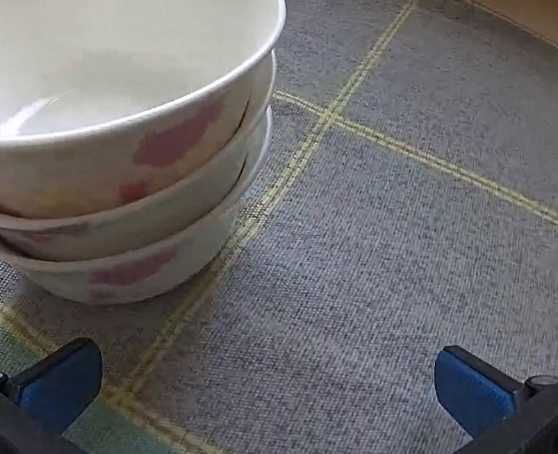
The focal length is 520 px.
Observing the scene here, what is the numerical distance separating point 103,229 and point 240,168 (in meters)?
0.043

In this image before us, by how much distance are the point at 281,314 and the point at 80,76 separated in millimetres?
111

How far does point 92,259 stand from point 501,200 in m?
0.173

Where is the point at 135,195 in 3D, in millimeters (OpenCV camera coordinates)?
(-32, -7, 111)

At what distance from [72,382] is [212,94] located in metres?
0.076

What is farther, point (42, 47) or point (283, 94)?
point (283, 94)

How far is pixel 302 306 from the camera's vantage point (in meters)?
0.180

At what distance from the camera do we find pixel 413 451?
0.150 meters

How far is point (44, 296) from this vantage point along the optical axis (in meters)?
0.174

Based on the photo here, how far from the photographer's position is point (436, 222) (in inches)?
8.10

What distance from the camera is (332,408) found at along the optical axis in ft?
0.519

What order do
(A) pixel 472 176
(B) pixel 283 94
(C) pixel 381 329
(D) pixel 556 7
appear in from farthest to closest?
(D) pixel 556 7 → (B) pixel 283 94 → (A) pixel 472 176 → (C) pixel 381 329

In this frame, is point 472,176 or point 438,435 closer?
point 438,435

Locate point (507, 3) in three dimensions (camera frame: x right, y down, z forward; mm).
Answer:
(173, -168, 337)

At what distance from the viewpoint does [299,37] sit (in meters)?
0.280

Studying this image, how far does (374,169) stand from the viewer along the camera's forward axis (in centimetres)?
22.1

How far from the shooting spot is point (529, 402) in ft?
0.269

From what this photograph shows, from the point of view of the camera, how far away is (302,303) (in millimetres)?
180

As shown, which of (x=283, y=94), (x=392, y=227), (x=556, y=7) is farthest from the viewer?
(x=556, y=7)

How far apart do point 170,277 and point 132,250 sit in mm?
32

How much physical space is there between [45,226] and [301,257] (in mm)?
103

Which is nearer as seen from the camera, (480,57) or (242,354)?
(242,354)

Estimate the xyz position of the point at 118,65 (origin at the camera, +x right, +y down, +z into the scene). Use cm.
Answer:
(-5.7, -5.7, 17.1)
